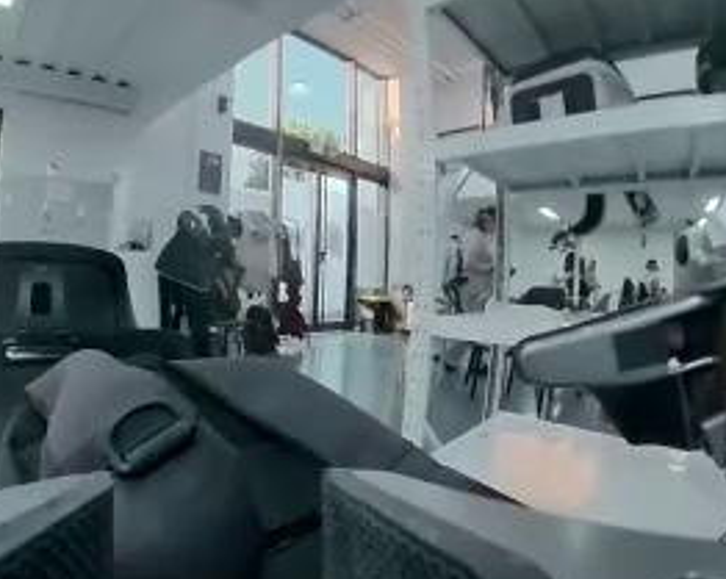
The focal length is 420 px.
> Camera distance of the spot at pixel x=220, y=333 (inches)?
~155.7 in
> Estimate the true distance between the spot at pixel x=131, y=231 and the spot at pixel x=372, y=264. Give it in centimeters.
~442.8 cm
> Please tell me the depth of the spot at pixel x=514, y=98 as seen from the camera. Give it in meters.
~1.193 m
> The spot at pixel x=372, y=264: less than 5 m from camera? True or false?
False
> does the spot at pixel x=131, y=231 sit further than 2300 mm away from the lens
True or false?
True
